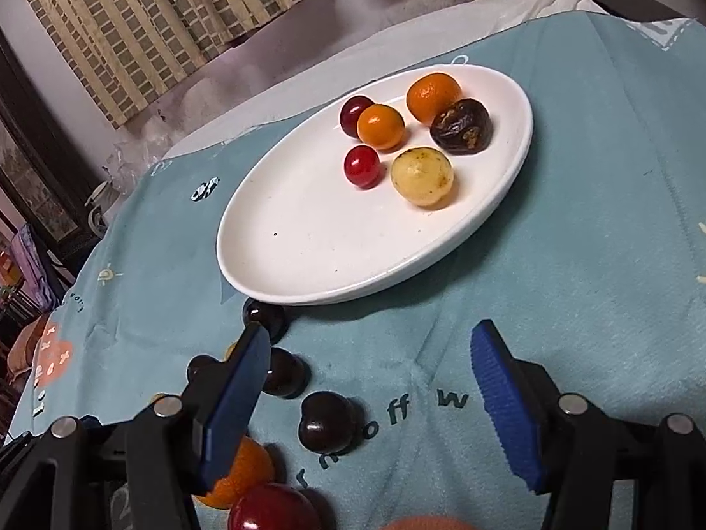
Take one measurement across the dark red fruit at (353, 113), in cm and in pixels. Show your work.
Real span ≈ 3.7 cm
Edge pixels: (345, 133), (362, 95)
Apparent span = √((362 - 345)² + (133 - 95)²) = 42 px
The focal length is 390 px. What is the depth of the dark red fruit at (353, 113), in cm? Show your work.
Depth = focal length · real span / apparent span = 390 · 3.7 / 42 = 34.4 cm
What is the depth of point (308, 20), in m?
1.006
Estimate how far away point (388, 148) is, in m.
0.320
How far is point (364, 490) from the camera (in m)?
0.144
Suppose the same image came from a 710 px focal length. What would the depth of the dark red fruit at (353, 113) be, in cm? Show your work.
Depth = focal length · real span / apparent span = 710 · 3.7 / 42 = 62.5 cm
